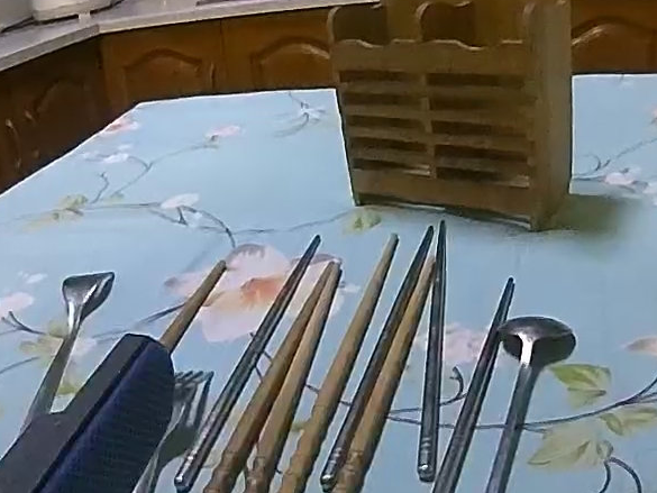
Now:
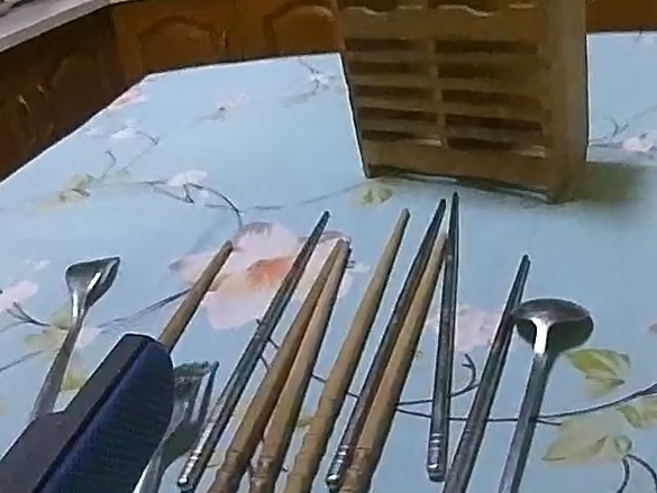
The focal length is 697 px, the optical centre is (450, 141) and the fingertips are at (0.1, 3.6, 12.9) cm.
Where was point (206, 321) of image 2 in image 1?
[200, 334]
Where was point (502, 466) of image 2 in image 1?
[489, 469]
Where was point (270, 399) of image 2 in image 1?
[264, 406]
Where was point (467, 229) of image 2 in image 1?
[454, 254]
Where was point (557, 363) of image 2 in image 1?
[541, 375]
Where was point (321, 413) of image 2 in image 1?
[315, 419]
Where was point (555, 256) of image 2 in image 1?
[539, 279]
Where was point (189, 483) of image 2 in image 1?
[185, 481]
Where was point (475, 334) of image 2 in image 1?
[462, 350]
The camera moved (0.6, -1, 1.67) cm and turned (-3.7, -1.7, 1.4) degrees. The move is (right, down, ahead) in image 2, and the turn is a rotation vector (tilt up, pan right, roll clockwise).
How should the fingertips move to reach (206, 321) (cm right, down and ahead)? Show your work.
Same point in image 1: (200, 334)
Lens distortion: too large to triangulate
Estimated depth ≈ 33.2 cm
Right of the camera ≈ -12.5 cm
Down from the camera ≈ 9.2 cm
From the fingertips = (right, down, depth) - fingertips = (-12.5, 9.2, 33.2) - (0.1, 3.6, 12.9) = (-12.6, 5.6, 20.3) cm
Between the fingers? no
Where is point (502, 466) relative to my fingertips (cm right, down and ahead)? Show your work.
Same point in image 1: (489, 469)
Lens distortion: significant, but it mostly cancels in the depth
With the camera's turn undone = (489, 469) rotated by (3.7, 1.7, -1.4) degrees = (516, 415)
Disparity in y = 415 - 466 = -51 px
Pixels from centre = 415 - 141 = 274 px
Depth = (focal length · move down - pixels from centre · move ahead) / disparity = (697 · (-1) - 274 · 1.67) / (-51) = (-697 - 457.58) / (-51) = -1154.58 / (-51) = 22.6 cm
Right of the camera ≈ 1.9 cm
Down from the camera ≈ 11.4 cm
From the fingertips = (right, down, depth) - fingertips = (1.9, 11.4, 22.6) - (0.1, 3.6, 12.9) = (1.8, 7.8, 9.7) cm
Between the fingers? no
